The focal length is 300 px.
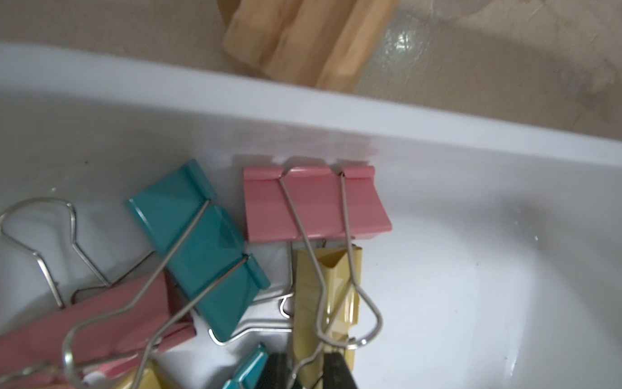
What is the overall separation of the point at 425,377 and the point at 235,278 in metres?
0.112

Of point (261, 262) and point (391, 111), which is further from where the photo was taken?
point (261, 262)

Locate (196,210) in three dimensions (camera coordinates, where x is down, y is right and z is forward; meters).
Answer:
(0.005, -0.037, 0.097)

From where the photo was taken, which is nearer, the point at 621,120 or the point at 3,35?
the point at 3,35

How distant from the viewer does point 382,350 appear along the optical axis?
0.457 ft

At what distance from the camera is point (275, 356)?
91 mm

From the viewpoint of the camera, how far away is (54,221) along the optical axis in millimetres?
94

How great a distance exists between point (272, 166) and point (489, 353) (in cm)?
14.9

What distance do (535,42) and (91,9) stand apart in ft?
0.584

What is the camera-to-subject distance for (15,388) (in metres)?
0.085

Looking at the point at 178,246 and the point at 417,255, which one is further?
the point at 417,255

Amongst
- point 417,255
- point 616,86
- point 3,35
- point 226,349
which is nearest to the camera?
point 3,35

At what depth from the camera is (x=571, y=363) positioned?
14.5 centimetres

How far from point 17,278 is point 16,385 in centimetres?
2.9

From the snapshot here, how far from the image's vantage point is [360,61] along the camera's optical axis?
5.8 centimetres

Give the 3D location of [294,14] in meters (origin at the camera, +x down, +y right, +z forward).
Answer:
(-0.033, -0.003, 0.060)

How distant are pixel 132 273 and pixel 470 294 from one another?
0.488 ft

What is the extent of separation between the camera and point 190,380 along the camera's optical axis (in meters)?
0.114

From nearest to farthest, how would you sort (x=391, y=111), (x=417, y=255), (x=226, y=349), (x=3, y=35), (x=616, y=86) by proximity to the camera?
(x=391, y=111)
(x=3, y=35)
(x=226, y=349)
(x=417, y=255)
(x=616, y=86)

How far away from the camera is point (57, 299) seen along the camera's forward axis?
0.096 m

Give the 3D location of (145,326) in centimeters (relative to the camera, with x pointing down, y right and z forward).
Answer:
(3.7, -5.0, 9.2)

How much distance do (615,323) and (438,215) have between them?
8.4 centimetres

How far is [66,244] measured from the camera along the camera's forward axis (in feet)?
0.314
